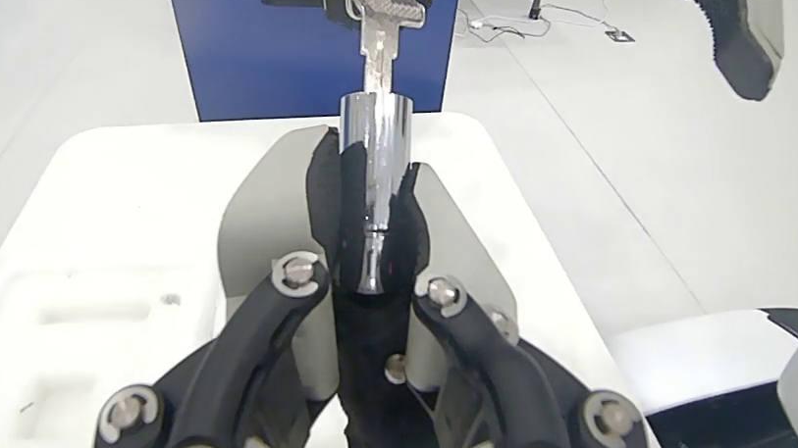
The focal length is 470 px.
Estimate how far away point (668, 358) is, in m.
0.70
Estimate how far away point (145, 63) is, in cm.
203.1
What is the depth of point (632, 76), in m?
2.16
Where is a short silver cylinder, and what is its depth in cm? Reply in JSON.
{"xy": [375, 121], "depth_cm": 12.0}
